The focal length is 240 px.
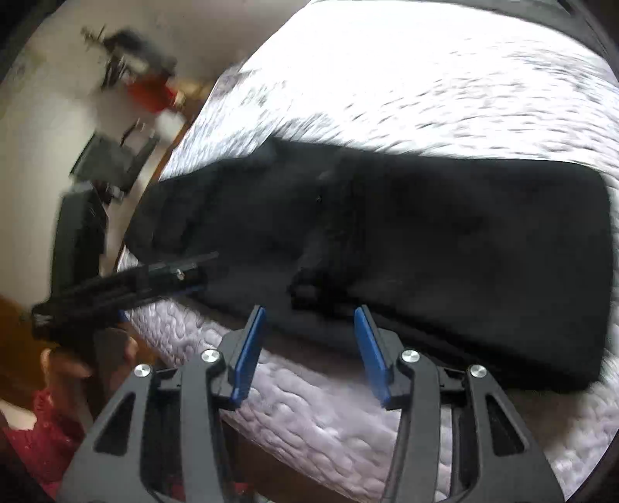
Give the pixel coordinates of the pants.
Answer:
(425, 240)

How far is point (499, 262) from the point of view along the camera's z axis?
0.410ft

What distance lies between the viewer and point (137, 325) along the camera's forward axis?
12.92 inches

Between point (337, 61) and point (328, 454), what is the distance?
0.578 metres

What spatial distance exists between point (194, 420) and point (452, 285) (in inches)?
6.13

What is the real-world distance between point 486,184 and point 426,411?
165 mm

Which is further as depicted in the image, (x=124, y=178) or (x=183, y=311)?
(x=124, y=178)

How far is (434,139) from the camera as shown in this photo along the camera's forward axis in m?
0.189

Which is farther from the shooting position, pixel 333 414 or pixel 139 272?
pixel 333 414

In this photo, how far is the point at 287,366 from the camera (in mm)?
179

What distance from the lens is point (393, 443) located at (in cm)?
11.9

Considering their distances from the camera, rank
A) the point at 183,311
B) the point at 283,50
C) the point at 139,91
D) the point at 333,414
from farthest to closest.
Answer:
1. the point at 139,91
2. the point at 283,50
3. the point at 183,311
4. the point at 333,414

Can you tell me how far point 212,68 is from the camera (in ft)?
5.536

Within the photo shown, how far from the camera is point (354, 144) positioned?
0.777 feet

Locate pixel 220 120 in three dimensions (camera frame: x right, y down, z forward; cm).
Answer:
(-21.2, -31.2, 46.5)

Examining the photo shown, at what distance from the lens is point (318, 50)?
436 millimetres

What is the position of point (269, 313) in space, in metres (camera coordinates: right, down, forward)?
(-0.036, 0.051, 0.198)

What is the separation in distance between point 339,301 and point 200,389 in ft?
0.409
